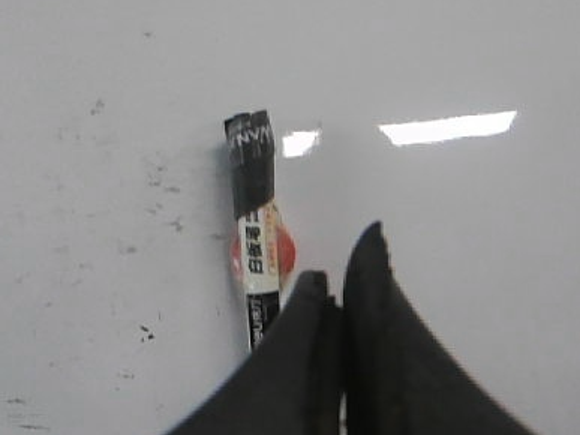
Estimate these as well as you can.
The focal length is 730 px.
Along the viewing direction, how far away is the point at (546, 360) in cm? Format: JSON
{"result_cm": 36.1}

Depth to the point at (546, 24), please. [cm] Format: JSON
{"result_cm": 35.5}

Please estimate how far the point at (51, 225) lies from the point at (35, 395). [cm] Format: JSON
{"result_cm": 7.5}

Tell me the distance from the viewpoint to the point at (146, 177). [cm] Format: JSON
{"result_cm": 34.7}

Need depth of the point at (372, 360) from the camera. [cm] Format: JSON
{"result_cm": 9.6}

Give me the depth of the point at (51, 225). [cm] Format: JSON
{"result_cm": 34.5}

